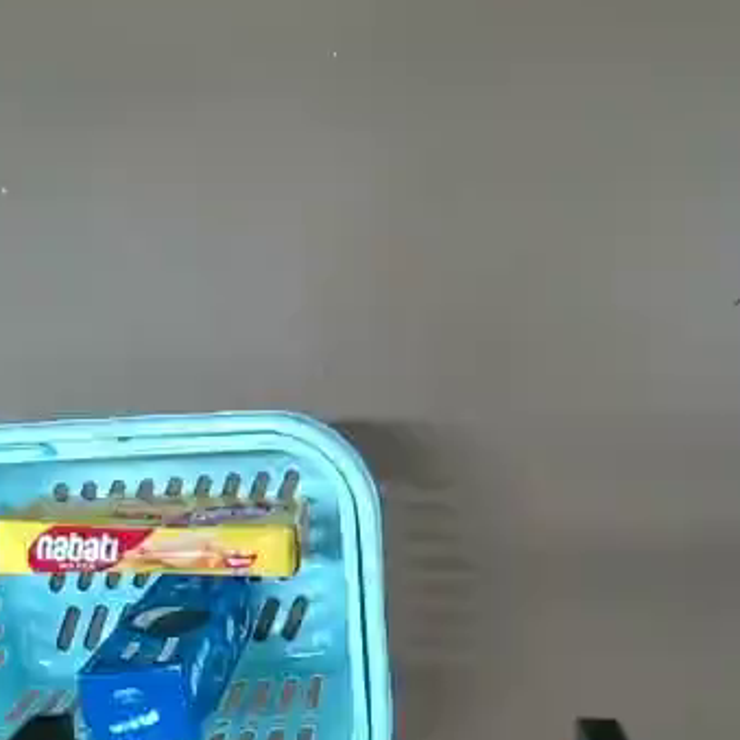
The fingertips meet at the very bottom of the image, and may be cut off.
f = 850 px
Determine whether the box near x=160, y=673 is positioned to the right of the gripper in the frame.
no
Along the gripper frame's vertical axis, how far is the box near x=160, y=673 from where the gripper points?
Move the gripper 10.5 cm down.
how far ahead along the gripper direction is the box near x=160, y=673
29.2 cm from the fingertips.
